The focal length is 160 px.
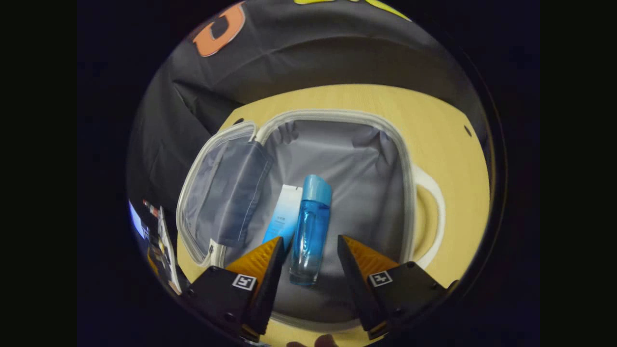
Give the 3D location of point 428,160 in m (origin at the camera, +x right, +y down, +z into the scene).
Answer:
(0.240, -0.062, 0.239)

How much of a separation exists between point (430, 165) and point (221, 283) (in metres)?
0.349

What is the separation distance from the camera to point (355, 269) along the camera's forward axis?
8.2cm

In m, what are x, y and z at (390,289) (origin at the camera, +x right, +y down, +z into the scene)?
(0.040, 0.055, 0.052)

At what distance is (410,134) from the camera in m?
0.274

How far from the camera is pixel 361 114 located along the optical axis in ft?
0.677

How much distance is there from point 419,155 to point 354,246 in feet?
0.865

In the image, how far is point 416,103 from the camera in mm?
304

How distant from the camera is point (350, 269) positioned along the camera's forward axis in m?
0.086

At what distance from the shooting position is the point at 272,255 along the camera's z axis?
0.107 m

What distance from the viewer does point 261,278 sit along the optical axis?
7.5 centimetres

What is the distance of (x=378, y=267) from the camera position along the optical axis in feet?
0.259

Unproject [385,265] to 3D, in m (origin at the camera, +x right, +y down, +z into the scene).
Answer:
(0.051, 0.056, 0.079)

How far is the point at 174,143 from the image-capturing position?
0.492 metres

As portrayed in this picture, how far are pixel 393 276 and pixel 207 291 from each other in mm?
97

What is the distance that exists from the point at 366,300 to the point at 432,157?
32.0cm

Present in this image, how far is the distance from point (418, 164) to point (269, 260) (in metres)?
0.301
